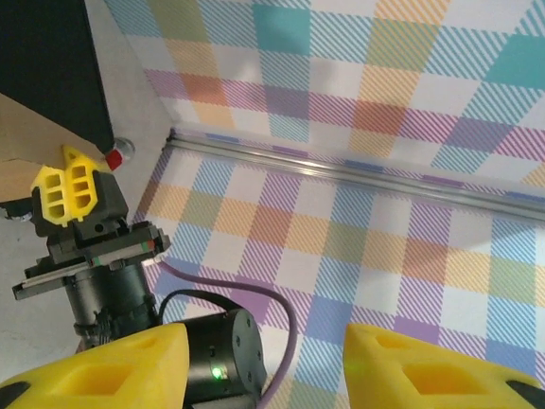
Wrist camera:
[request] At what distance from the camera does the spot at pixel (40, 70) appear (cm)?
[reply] 42.6 cm.
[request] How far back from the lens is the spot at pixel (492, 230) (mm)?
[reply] 838 mm.
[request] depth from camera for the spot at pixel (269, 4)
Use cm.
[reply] 52.9 cm.
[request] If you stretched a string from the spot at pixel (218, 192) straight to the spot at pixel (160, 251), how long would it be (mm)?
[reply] 655 mm.
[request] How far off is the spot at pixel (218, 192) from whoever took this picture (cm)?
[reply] 92.5 cm.
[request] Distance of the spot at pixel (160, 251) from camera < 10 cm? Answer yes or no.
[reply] No.
